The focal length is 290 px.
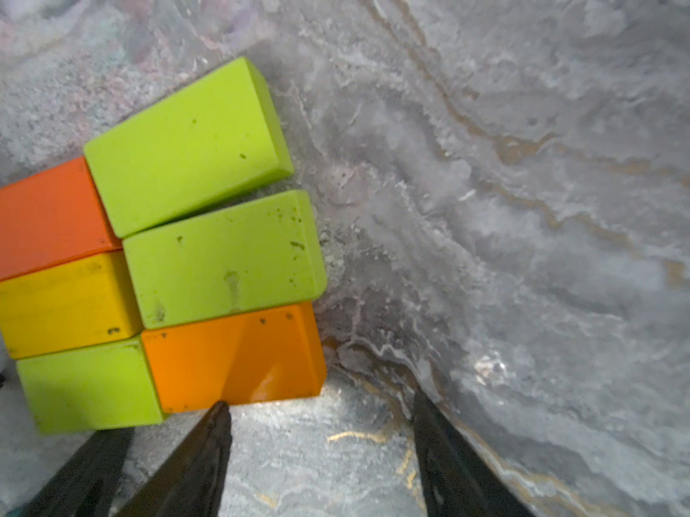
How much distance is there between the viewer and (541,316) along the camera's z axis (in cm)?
9.1

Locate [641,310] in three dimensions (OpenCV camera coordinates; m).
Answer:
(0.082, 0.013, 0.087)

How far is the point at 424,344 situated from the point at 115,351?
10.2 cm

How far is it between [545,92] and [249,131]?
0.264 feet

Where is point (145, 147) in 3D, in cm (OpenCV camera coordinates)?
(-5.9, -3.0, 8.0)

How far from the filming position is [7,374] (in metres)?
0.121

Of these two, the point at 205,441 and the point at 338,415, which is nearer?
the point at 205,441

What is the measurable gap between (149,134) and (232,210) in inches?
1.25

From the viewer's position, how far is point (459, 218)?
8.9 cm

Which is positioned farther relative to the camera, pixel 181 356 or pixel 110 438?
pixel 110 438

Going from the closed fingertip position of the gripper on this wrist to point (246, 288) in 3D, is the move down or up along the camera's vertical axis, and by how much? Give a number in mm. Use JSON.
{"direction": "up", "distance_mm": 41}

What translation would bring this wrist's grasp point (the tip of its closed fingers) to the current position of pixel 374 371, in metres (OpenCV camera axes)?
(0.016, -0.013, 0.003)

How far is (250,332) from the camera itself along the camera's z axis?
85 millimetres

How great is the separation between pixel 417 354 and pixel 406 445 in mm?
31

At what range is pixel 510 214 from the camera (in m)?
0.087

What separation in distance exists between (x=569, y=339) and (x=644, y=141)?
2.08 inches

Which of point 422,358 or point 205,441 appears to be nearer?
point 205,441

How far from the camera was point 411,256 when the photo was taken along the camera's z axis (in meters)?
0.092

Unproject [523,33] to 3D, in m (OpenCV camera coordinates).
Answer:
(0.047, -0.056, 0.080)

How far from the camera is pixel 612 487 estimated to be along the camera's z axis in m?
0.096

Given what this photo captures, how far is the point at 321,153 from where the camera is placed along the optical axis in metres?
0.090

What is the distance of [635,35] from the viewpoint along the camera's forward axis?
0.078 meters

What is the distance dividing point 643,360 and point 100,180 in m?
0.167

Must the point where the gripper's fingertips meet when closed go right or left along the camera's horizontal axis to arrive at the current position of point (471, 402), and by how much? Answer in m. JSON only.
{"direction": "right", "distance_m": 0.047}

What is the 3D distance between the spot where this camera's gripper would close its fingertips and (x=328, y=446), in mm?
18
